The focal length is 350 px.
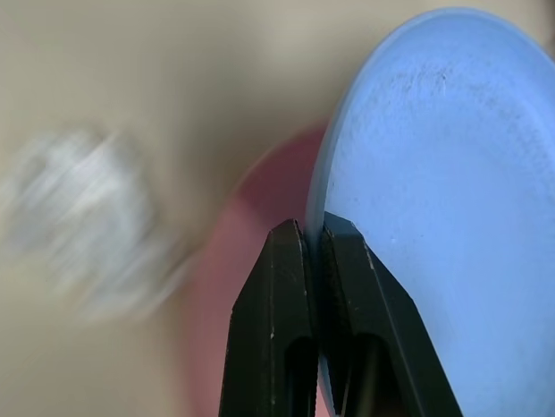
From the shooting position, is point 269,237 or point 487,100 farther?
point 487,100

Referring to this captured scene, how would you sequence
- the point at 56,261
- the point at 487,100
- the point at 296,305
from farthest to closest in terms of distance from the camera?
the point at 487,100, the point at 56,261, the point at 296,305

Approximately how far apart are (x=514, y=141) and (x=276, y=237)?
15.5 cm

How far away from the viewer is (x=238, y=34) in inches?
6.86

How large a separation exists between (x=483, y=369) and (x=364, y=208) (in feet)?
0.302

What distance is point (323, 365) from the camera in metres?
0.070

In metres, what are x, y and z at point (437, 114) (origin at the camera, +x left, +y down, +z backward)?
(-0.066, -0.039, -0.147)

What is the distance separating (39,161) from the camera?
0.120m

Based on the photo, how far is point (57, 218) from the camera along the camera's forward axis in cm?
12.2

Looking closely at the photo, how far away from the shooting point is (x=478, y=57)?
156 mm

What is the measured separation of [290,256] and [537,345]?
0.154 m

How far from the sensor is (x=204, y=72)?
0.530 feet

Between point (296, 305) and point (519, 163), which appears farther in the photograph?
point (519, 163)

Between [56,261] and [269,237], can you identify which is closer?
[269,237]

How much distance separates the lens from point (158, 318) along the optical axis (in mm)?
136

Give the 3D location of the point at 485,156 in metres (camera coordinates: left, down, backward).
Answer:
(-0.096, -0.024, -0.164)

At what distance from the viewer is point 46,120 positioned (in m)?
0.123

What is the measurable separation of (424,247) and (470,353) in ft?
0.168

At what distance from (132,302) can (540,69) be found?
21.0 centimetres

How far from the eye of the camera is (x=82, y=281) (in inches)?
4.89

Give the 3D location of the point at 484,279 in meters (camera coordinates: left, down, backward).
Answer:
(-0.091, 0.031, -0.155)

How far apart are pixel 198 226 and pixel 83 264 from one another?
0.149 ft

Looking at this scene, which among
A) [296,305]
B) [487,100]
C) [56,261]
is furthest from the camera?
[487,100]
